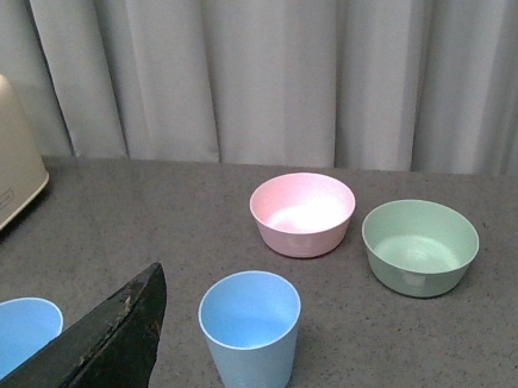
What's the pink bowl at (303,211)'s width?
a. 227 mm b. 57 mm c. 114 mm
c.
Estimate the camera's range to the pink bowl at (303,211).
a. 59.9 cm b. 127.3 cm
a.
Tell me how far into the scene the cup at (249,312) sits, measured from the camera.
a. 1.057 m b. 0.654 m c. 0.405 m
c.
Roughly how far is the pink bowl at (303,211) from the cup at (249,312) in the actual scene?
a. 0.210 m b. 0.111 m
a.
